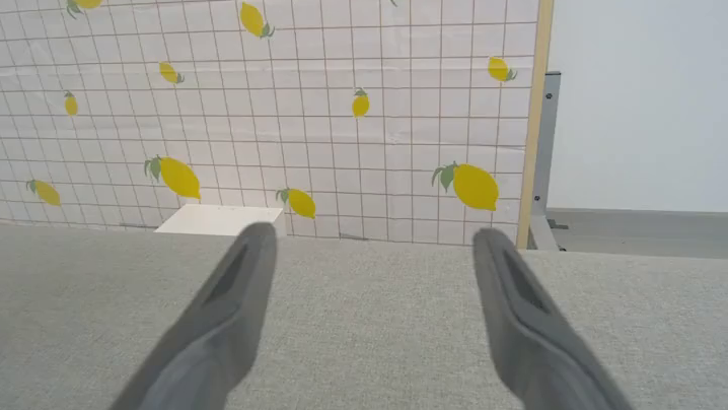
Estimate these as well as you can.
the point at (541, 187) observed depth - 104.8 cm
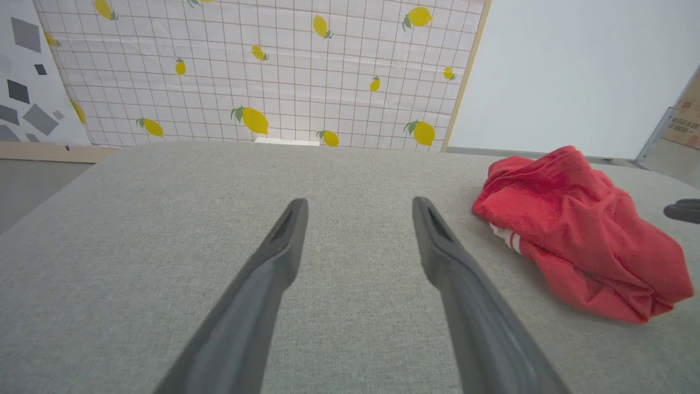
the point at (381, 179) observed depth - 34.6 cm
